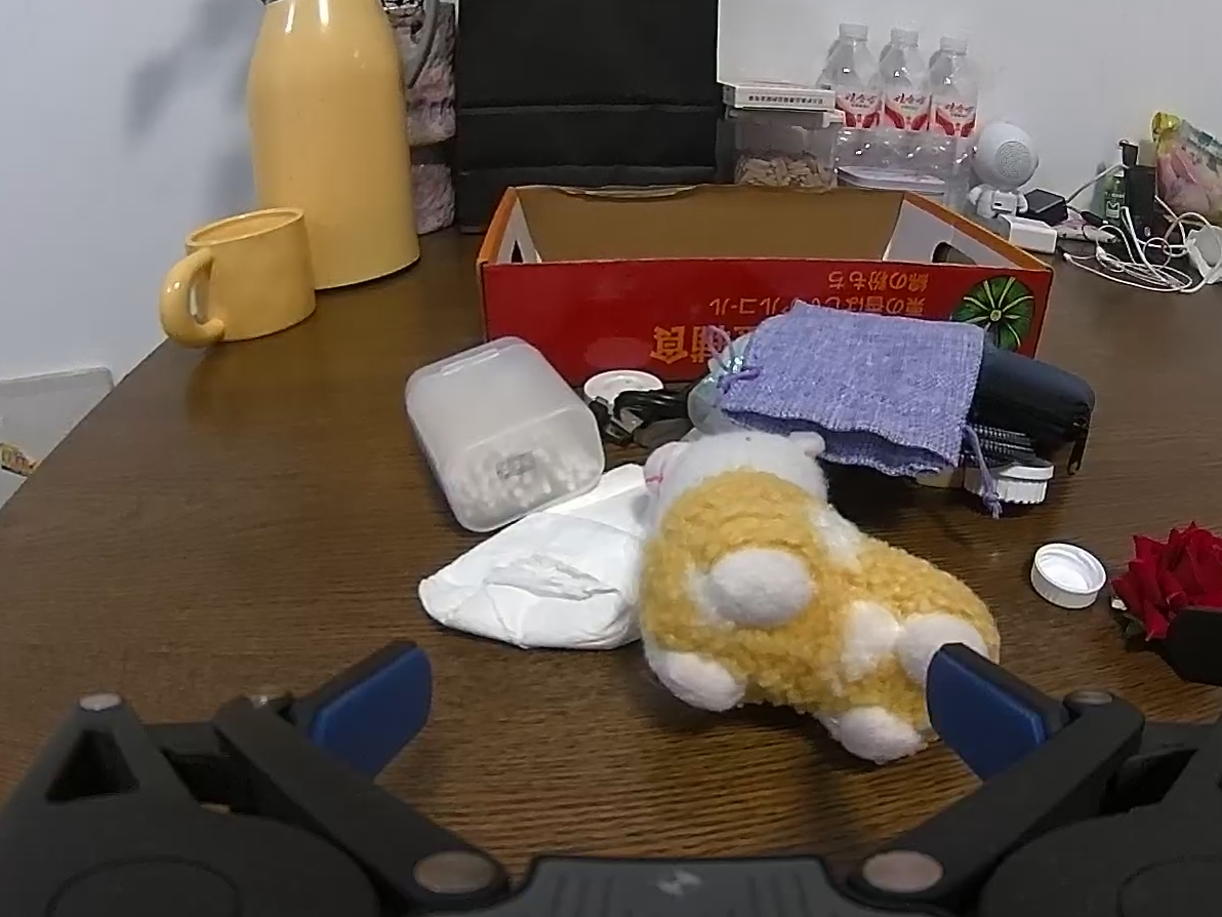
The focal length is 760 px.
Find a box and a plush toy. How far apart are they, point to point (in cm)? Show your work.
Box: pixel (608, 281), depth ≈ 37.7 cm
Plush toy: pixel (768, 596), depth ≈ 17.8 cm
Offset across the image ≈ 13.8 cm
Depth offset = 37.7 − 17.8 = 19.9 cm
Total distance = √(offset across the image² + depth offset²) = √(13.8² + 19.9²) = 24.2 cm
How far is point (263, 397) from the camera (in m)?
0.400
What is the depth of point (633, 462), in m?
0.344
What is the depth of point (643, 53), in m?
0.654
